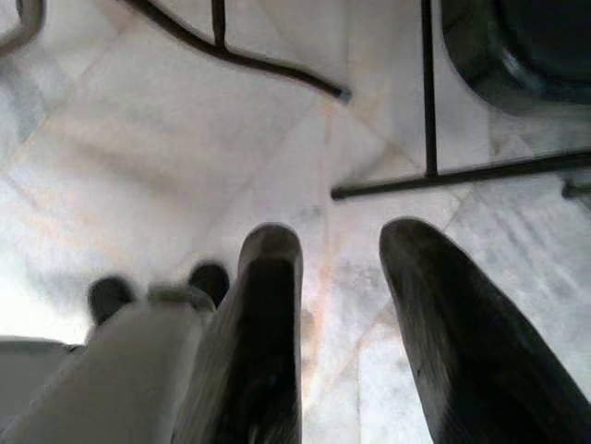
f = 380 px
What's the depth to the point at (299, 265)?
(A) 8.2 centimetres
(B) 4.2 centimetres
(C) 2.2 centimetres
(A)
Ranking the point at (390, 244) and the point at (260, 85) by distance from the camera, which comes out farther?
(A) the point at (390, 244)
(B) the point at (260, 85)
(B)
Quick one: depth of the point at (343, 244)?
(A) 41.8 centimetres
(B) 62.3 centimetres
(B)
